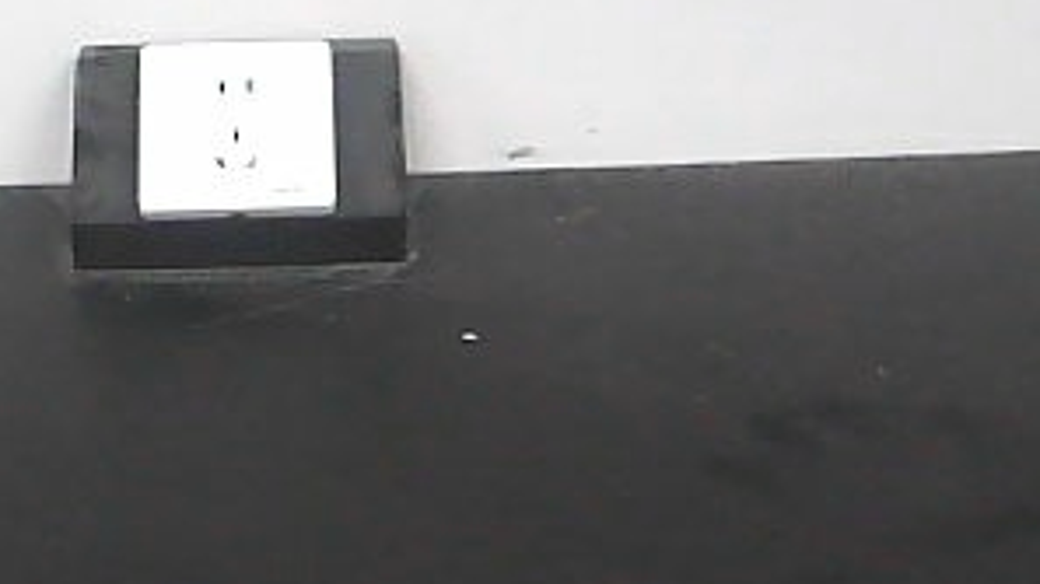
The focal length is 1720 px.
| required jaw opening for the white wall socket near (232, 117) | 3.4 in |
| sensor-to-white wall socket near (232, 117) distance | 29.7 in |
